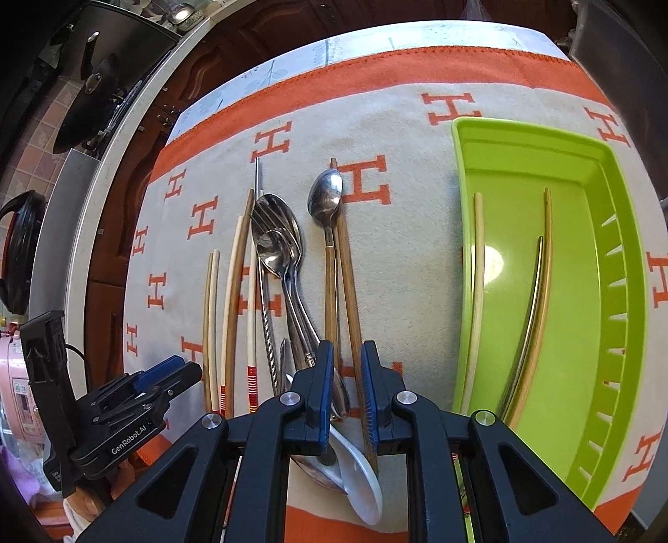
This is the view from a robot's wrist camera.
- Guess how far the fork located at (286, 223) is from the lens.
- 17.5 cm.
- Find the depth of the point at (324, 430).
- 7.0 cm.
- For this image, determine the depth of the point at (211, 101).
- 30.8 cm.
